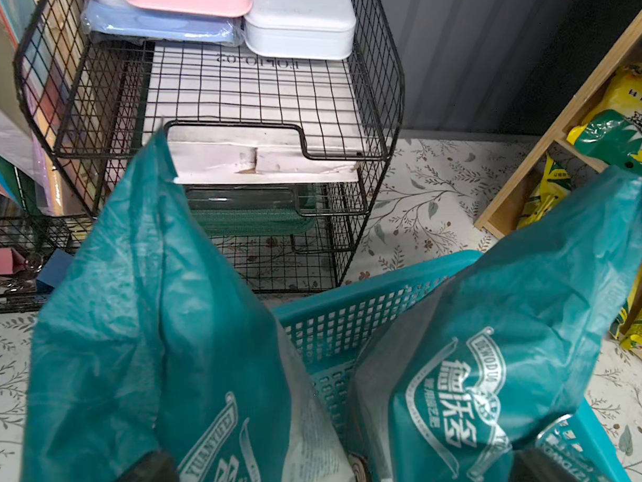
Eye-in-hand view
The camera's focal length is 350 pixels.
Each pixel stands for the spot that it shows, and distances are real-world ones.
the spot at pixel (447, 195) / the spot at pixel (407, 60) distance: 7.7 inches
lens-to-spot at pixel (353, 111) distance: 12.0 inches
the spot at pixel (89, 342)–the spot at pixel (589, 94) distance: 16.6 inches
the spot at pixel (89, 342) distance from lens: 4.7 inches
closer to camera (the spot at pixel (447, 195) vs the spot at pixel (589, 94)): the spot at pixel (589, 94)
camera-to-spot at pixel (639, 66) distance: 16.4 inches
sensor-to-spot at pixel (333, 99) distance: 12.1 inches
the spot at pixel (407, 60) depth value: 20.9 inches
